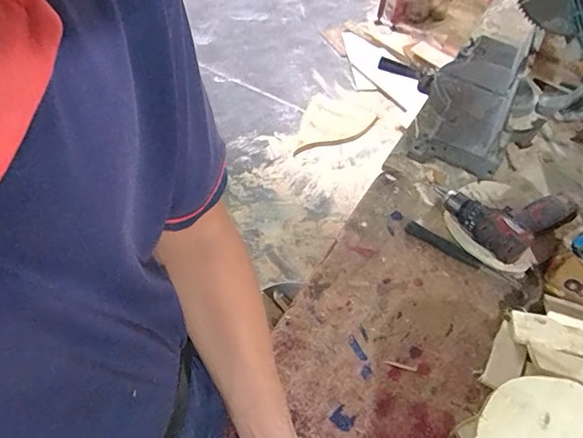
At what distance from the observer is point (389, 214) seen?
0.852 meters

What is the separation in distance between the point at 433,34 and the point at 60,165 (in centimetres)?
263.5

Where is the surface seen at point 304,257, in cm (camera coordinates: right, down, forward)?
(4.4, 13.1, 164.6)

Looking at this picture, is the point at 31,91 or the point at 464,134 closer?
the point at 31,91

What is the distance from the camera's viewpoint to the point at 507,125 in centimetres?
93.4

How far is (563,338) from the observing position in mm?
679

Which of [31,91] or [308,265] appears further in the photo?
[308,265]

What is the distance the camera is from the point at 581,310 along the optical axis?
717mm

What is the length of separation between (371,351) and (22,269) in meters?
0.531

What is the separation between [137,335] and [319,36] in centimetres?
240.6

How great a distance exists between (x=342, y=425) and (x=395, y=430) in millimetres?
68

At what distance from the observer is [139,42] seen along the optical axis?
0.267 meters

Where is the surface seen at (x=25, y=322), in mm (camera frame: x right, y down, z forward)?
(-128, 50, 231)

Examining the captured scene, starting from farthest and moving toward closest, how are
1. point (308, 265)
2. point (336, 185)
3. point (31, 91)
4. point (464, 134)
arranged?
point (336, 185) > point (308, 265) > point (464, 134) > point (31, 91)

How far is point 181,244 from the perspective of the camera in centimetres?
44.2

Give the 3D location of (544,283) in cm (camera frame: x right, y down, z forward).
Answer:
(39.2, 10.1, 76.0)

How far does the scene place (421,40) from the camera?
8.199ft

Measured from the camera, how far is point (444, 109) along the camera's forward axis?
0.998 m

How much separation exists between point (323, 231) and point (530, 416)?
1.251m

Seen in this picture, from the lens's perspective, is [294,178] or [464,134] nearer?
[464,134]

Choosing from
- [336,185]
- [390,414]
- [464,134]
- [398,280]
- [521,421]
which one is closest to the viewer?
[521,421]

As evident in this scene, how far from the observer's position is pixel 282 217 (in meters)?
1.771

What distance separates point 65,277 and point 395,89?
84.24 inches
